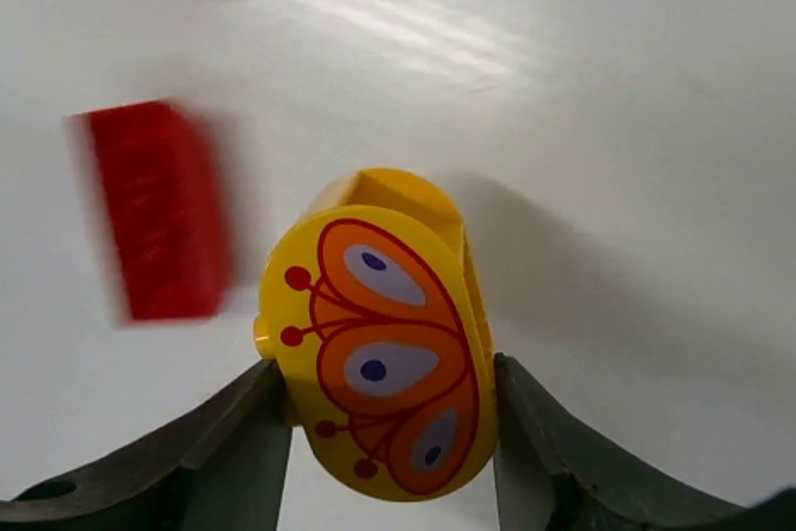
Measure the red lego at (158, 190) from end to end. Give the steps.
Physical size: about 6.1 cm
Edges: (137, 104), (191, 317)
Apparent size = sqrt((191 - 137)^2 + (317 - 104)^2) = 220 px
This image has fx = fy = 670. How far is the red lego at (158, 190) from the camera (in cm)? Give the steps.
Distance = focal length * physical size / apparent size = 670 * 6.1 / 220 = 18.6 cm
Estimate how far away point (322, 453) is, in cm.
13.0
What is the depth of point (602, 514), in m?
0.064
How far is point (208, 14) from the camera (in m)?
0.193
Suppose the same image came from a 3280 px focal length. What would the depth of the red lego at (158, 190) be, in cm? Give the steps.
Distance = focal length * physical size / apparent size = 3280 * 6.1 / 220 = 90.9 cm
